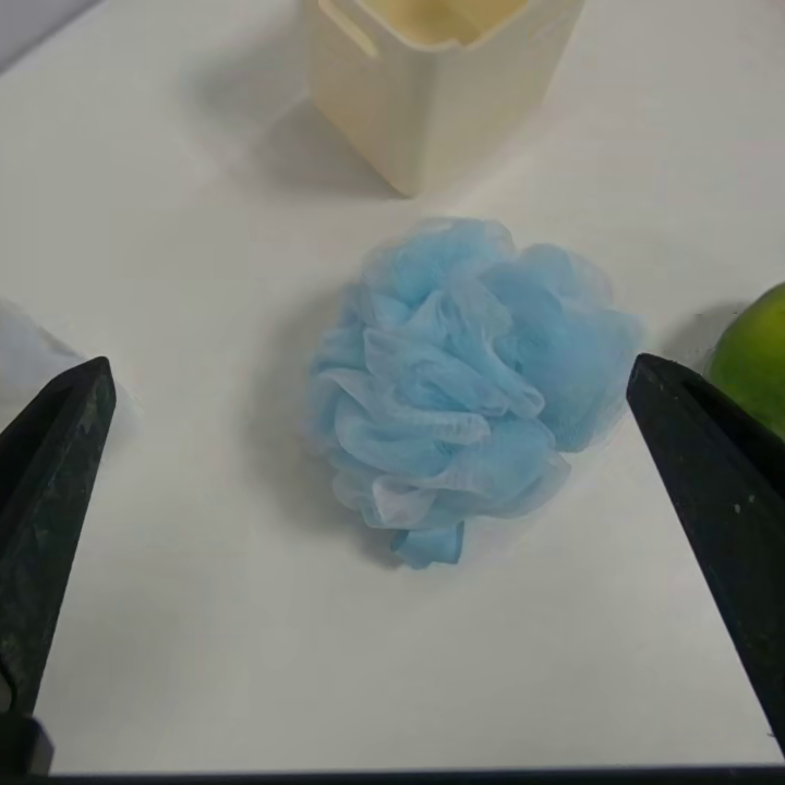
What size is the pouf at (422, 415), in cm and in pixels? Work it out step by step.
Actual size ~ 13.8 cm
Edge pixels: (342, 502), (571, 254)
Apparent size = sqrt((571 - 342)**2 + (502 - 254)**2) = 338 px
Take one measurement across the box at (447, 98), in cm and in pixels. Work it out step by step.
Actual size ~ 12.6 cm
Edge pixels: (311, 98), (543, 98)
Apparent size = 543 - 311 = 232 px
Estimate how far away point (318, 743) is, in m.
0.33
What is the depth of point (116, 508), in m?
0.36
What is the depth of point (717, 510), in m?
0.10
